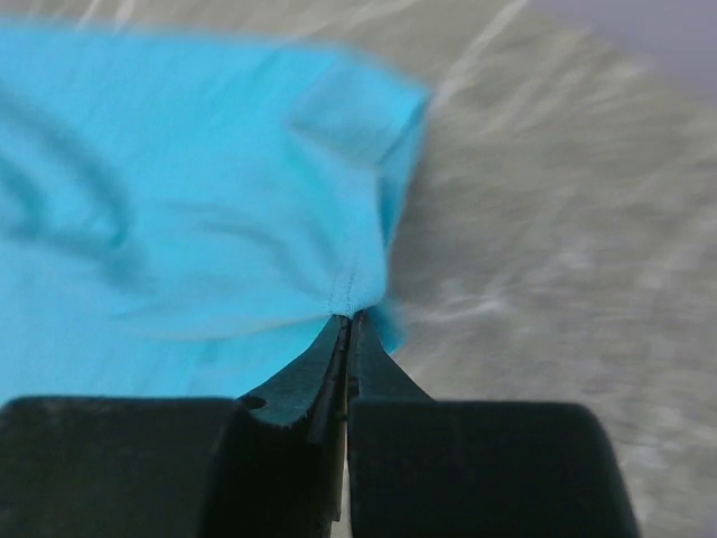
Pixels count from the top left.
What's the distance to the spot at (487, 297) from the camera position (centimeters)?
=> I'd say 31.1 cm.
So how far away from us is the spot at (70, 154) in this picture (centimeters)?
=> The depth is 27.5 cm.
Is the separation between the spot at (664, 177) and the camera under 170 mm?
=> no
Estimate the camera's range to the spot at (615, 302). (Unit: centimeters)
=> The depth is 31.9 cm.
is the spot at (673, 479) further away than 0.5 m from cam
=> no
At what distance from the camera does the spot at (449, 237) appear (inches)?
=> Looks like 11.9 in.
